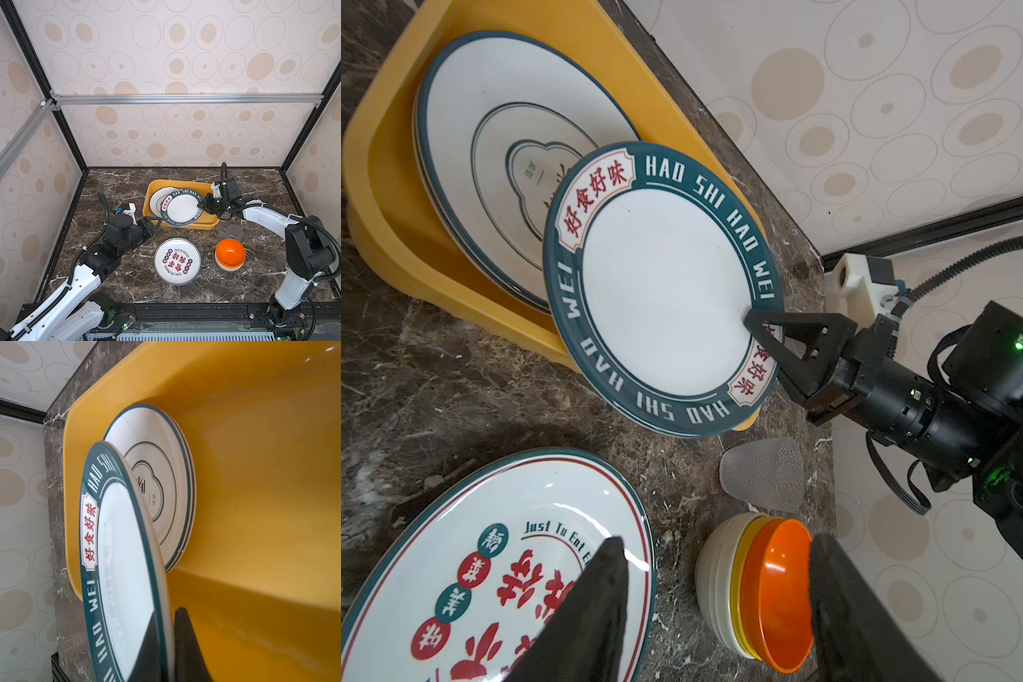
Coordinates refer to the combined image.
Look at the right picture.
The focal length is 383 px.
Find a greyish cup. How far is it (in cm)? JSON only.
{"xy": [762, 472], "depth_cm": 40.1}
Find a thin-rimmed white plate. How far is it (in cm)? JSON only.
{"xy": [494, 135], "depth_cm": 26.6}
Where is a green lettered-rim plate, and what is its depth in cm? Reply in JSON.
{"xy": [666, 295], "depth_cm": 27.7}
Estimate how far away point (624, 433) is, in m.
0.342
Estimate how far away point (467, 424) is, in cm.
24.3
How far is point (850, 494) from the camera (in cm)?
77.4
